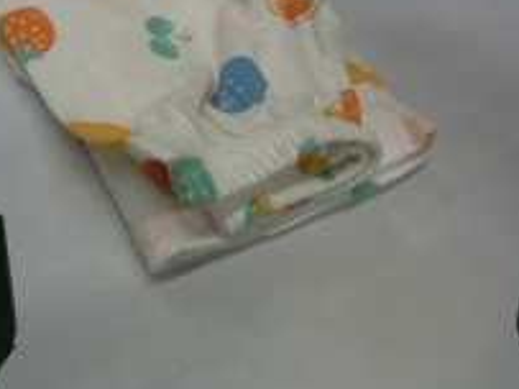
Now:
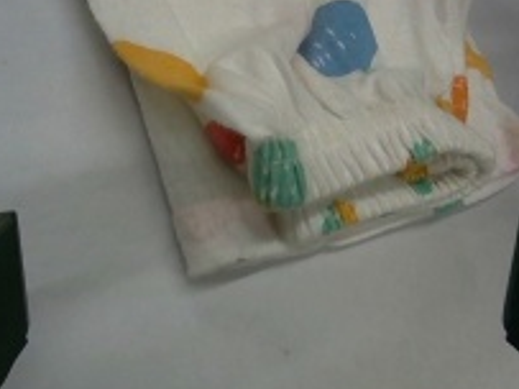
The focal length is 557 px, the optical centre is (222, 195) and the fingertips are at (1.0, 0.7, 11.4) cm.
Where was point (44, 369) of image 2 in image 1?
[32, 369]
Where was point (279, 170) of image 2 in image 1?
[191, 178]
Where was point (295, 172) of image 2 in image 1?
[203, 178]
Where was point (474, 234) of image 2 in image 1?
[396, 208]
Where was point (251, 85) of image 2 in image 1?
[164, 128]
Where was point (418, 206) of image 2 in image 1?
[327, 191]
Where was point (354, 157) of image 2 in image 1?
[254, 161]
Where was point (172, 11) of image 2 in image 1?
[107, 95]
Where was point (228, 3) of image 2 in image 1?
[149, 81]
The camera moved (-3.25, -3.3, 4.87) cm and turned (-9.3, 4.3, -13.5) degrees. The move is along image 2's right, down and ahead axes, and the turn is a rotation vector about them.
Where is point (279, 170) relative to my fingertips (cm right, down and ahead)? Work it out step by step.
In image 1: (191, 178)
Lens distortion: small
Without the rotation = (191, 178) rotated by (9.3, -4.3, 13.5) degrees = (164, 75)
Shift in x = 164 - 279 = -115 px
Pixels from centre = 164 - 222 = -58 px
Depth = (focal length * move right - pixels from centre * move ahead) / shift = (557 * (-3.25) - (-58) * 4.87) / (-115) = (-1810.25 - (-282.46)) / (-115) = -1527.79 / (-115) = 13.3 cm
Right of the camera = (x - centre x) * depth / focal length = (279 - 222) * 13.3 / 557 = 1.4 cm
Down from the camera = (y - centre y) * depth / focal length = (170 - 195) * 13.3 / 557 = -0.6 cm
From the fingertips = (right, down, depth) - fingertips = (1.4, -0.6, 13.3) - (1.0, 0.7, 11.4) = (0.4, -1.3, 1.9) cm
Would closing now pinch that exact spot? no
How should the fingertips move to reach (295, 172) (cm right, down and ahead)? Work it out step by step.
In image 1: (203, 178)
Lens distortion: small
Without the rotation = (203, 178) rotated by (9.3, -4.3, 13.5) degrees = (176, 78)
Shift in x = 176 - 295 = -119 px
Pixels from centre = 176 - 222 = -46 px
Depth = (focal length * move right - pixels from centre * move ahead) / shift = (557 * (-3.25) - (-46) * 4.87) / (-119) = (-1810.25 - (-224.02)) / (-119) = -1586.23 / (-119) = 13.3 cm
Right of the camera = (x - centre x) * depth / focal length = (295 - 222) * 13.3 / 557 = 1.7 cm
Down from the camera = (y - centre y) * depth / focal length = (172 - 195) * 13.3 / 557 = -0.5 cm
From the fingertips = (right, down, depth) - fingertips = (1.7, -0.5, 13.3) - (1.0, 0.7, 11.4) = (0.7, -1.2, 1.9) cm
Would closing now pinch that exact spot? no
